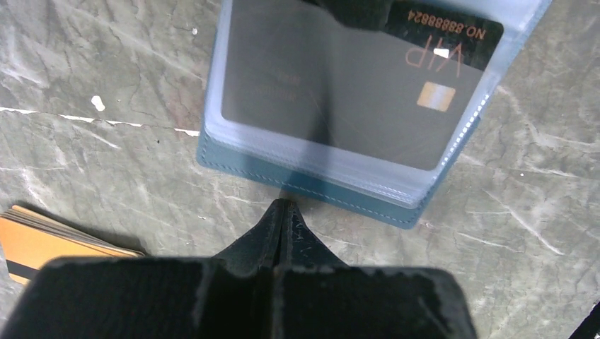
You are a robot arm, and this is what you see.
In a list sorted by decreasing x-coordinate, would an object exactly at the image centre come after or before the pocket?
After
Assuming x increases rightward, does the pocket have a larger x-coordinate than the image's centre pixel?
Yes
